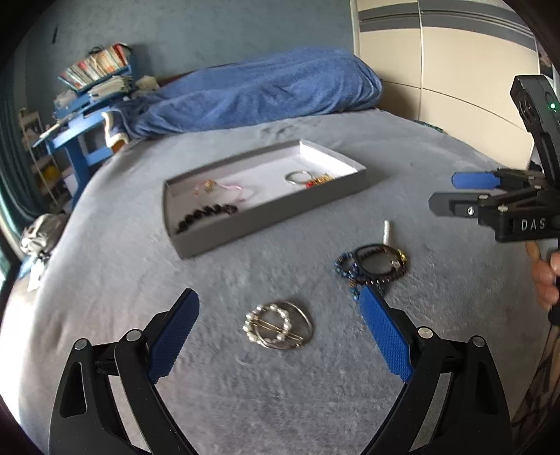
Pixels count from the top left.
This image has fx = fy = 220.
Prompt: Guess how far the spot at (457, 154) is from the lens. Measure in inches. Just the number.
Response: 17.7

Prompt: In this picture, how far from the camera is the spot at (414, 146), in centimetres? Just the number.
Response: 49.7

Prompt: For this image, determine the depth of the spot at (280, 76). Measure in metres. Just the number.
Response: 0.869

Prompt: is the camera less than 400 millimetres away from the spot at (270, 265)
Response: Yes.

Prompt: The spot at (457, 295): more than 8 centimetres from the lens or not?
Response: Yes.

